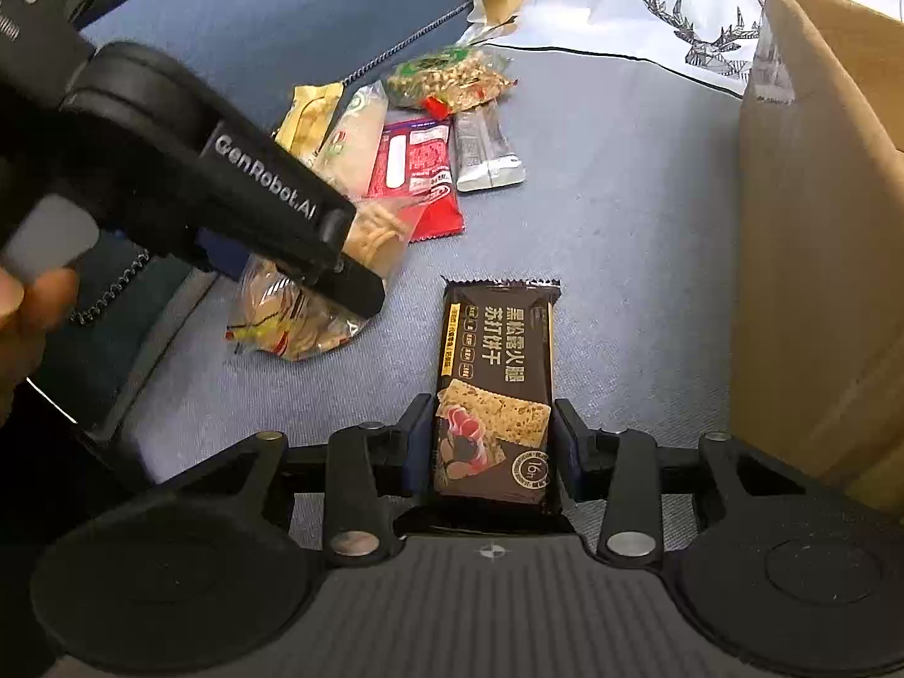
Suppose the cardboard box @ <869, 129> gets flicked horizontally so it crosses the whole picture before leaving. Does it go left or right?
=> left
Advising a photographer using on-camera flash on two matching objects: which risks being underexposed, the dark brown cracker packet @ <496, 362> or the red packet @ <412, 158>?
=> the red packet
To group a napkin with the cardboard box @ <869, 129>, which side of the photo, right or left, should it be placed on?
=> right
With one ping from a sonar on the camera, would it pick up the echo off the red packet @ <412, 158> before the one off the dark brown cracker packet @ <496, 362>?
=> no
